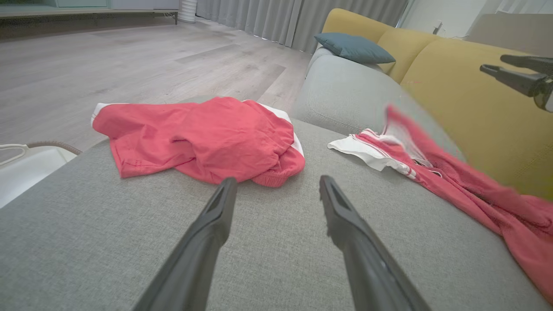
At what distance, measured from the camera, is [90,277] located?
152 millimetres

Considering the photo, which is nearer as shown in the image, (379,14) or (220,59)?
(220,59)

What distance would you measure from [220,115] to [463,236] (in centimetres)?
34.7

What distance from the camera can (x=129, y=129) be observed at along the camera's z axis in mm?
272

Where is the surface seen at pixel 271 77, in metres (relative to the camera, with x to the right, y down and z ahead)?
(-0.040, -0.760, 1.824)

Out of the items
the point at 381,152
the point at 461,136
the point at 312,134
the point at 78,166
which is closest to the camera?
the point at 78,166

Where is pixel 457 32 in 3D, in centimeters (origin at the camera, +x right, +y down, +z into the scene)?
(133.5, -98.5, 148.2)

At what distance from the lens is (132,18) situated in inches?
88.28

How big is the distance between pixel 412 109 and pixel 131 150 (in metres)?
0.944

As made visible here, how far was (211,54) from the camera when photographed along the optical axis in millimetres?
1894

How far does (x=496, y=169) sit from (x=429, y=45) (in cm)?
103.2

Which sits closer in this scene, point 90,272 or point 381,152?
point 90,272

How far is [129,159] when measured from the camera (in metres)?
0.240

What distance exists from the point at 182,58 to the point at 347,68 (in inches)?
50.34

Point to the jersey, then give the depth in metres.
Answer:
(475, 190), 0.348 metres

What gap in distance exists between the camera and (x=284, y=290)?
17.5 cm

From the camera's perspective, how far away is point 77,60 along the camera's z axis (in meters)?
1.172

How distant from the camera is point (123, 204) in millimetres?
199
